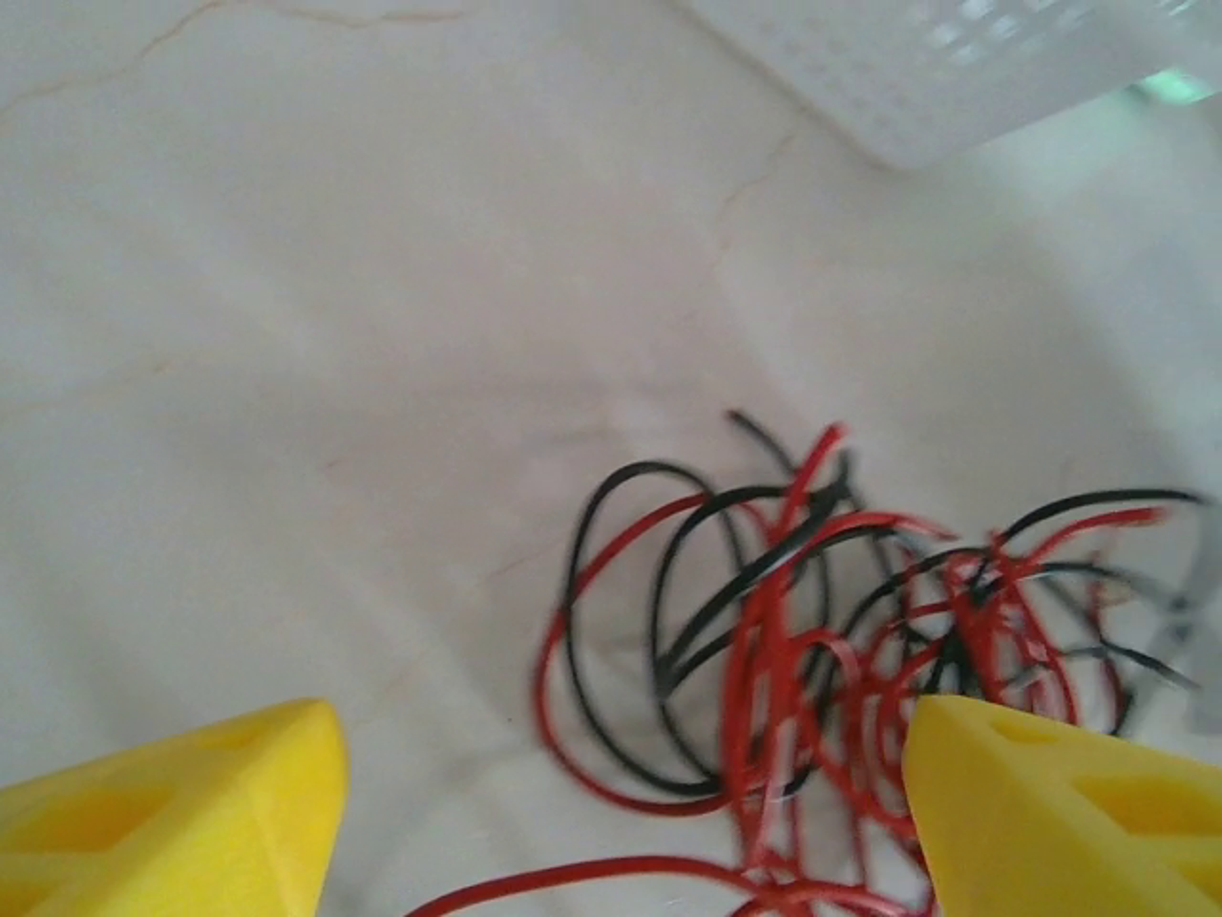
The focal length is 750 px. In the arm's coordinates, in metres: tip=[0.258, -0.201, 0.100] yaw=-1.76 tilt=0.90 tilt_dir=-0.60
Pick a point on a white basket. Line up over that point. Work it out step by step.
White basket: at (923, 81)
Spot straight below the gripper: (450, 738)
Offset right in the image: about 0.139 m
Offset up in the image: about 0.211 m
Image right, in the arm's axes = (cos(yaw), sin(yaw)) = (cos(-1.76), sin(-1.76)) = (-0.188, -0.982)
Image up, in the arm's axes = (-sin(yaw), cos(yaw)) = (0.982, -0.188)
Move = offset right * image right + offset up * image up = 0.139 * (-0.188, -0.982) + 0.211 * (0.982, -0.188) = (0.181, -0.176) m
New position = tip + move = (0.258, -0.201) + (0.181, -0.176) = (0.439, -0.377) m
Length of the move = sqrt(0.181^2 + (-0.176)^2) = 0.252 m
Lined up before the move (within 0.02 m)? 0.252 >= 0.02, so no
